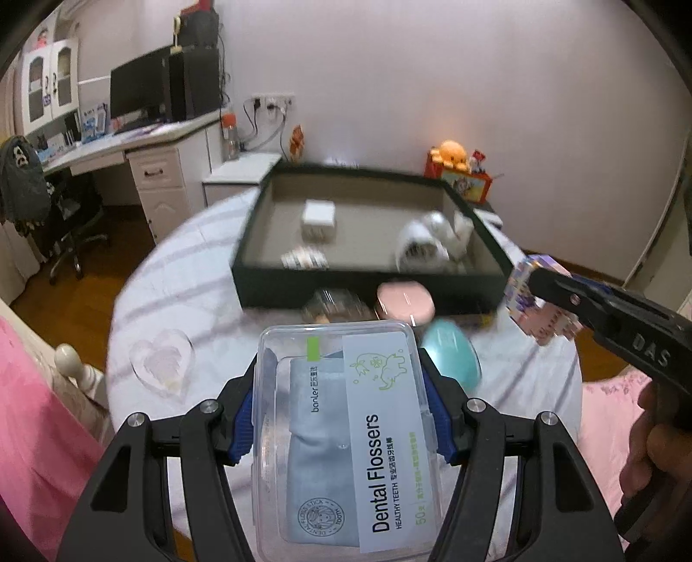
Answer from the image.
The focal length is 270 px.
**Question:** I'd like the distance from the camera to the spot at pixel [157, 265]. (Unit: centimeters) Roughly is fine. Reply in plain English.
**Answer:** The spot at pixel [157, 265] has a depth from the camera of 26 cm.

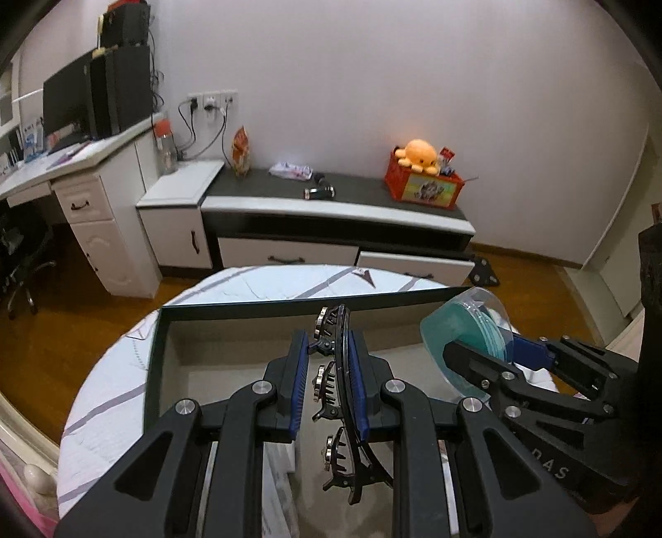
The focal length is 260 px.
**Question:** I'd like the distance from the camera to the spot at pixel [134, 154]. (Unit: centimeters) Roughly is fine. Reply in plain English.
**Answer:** The spot at pixel [134, 154] has a depth from the camera of 72 cm.

